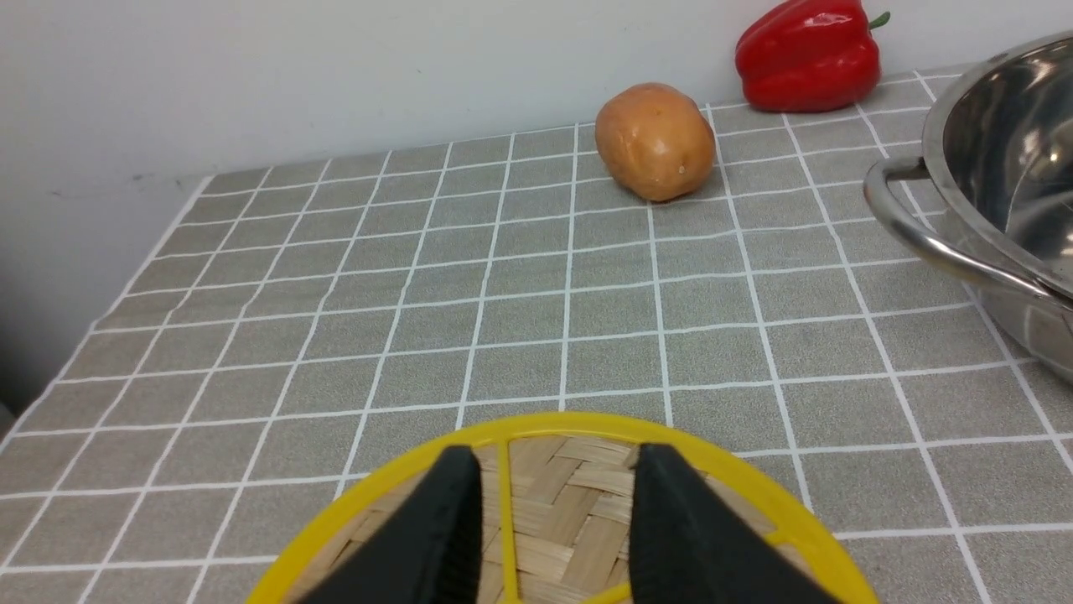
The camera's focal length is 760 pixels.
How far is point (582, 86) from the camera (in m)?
0.562
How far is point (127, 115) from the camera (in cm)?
58.4
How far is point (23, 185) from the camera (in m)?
0.626
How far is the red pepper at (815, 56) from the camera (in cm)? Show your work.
Physical span ≈ 9.0 cm
Edges: (735, 56), (878, 56)
Span in pixels = 878 - 735 = 143 px
Depth = focal length · physical span / span in pixels = 760 · 9.0 / 143 = 47.8 cm
